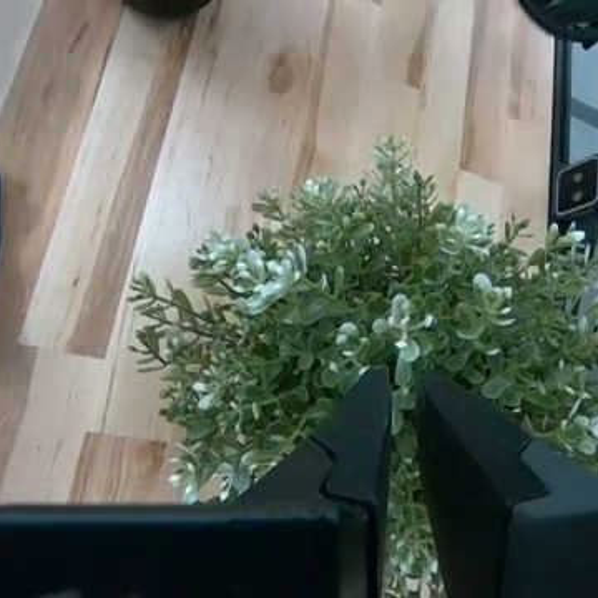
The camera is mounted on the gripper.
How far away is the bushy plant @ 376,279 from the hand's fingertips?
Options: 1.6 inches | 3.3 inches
3.3 inches
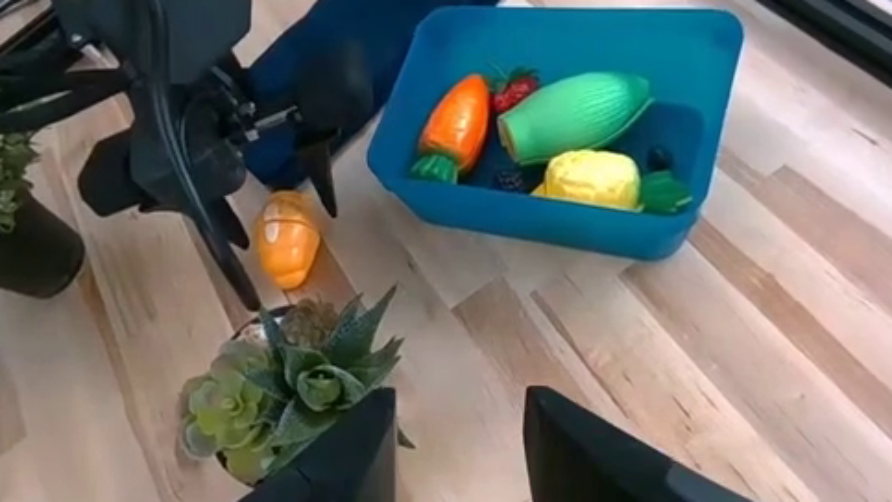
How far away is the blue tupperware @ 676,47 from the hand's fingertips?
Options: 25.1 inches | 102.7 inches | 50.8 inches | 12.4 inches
12.4 inches
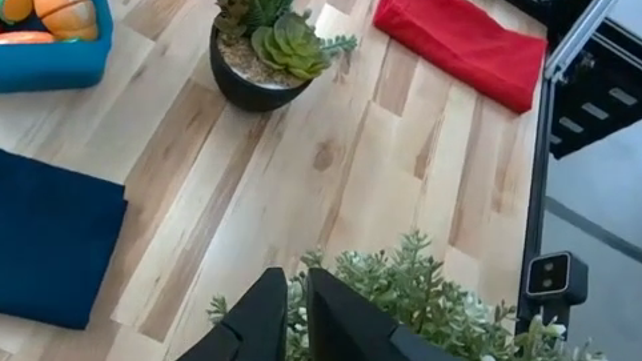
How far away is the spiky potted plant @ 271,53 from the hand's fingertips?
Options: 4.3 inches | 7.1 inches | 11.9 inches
11.9 inches
